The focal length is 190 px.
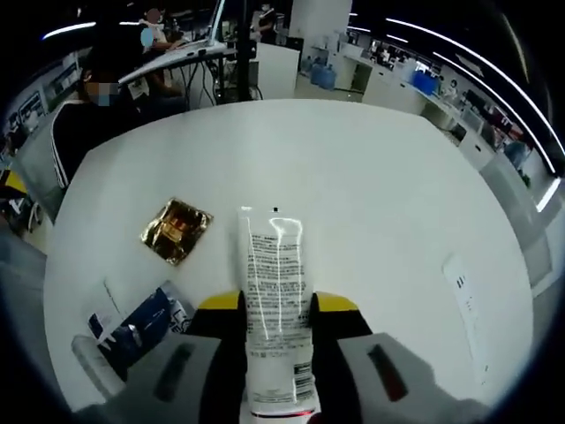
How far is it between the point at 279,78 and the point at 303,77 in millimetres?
2148

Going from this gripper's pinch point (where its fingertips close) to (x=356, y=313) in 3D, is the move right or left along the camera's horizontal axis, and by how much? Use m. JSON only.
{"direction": "right", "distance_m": 0.027}

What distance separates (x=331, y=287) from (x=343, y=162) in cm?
17.5

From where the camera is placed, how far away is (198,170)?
21.6 cm

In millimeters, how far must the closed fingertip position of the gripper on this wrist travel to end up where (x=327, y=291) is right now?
35

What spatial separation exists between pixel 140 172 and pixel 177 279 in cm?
17.6

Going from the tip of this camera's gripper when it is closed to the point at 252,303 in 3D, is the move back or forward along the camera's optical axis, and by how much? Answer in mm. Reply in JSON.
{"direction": "back", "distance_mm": 24}

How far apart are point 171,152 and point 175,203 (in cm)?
10.9

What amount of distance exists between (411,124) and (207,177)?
0.58 metres

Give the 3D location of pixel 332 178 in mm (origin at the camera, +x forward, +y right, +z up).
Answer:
(225, 65, 41)

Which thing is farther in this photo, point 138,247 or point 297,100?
point 297,100

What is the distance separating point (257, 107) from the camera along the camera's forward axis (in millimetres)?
338

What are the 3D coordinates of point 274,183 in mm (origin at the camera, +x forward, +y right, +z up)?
(212, -8, 32)

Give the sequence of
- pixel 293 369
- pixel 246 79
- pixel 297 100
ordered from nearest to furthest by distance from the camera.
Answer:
pixel 293 369
pixel 297 100
pixel 246 79

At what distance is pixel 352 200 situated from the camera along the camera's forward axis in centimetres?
20.7

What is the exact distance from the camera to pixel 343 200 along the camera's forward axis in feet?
0.68

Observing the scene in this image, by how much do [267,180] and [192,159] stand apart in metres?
0.11

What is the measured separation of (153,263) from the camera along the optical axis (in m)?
0.14

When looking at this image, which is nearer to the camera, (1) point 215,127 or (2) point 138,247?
(2) point 138,247

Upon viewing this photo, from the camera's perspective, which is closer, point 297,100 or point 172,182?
point 172,182

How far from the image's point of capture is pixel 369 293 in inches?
5.67

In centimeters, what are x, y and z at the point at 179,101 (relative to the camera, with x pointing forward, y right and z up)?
(101.6, -72.4, 78.9)

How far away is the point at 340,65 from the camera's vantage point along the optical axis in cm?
229.2

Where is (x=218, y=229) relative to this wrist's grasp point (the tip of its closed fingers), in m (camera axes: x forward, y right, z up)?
(0.044, -0.071, 0.038)

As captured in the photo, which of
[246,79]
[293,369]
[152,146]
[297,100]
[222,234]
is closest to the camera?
[293,369]

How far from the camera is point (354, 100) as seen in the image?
250.7cm

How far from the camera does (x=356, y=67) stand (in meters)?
2.37
